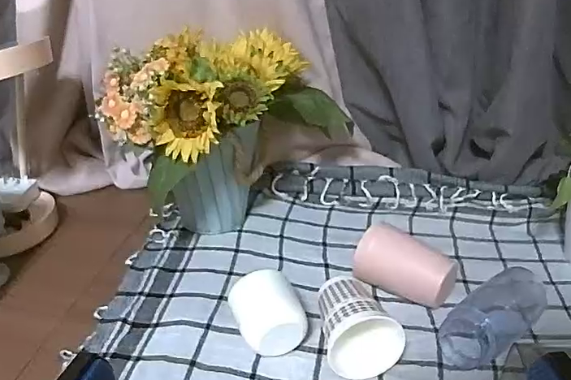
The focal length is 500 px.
I'd like to know the width of the white cup @ <266, 302>. Answer in centimeters. Reply in plain English.
To grasp the white cup @ <266, 302>, the gripper must open about 6.2 cm.
What's the camera's distance to the white cup @ <266, 302> (centimeters)? Reply in plain English.
The white cup @ <266, 302> has a depth from the camera of 45.8 cm.
Estimate how far from the lens the lamp is. Answer in centimeters. Reply in plain English.
In this image, the depth of the lamp is roughly 66.6 cm.
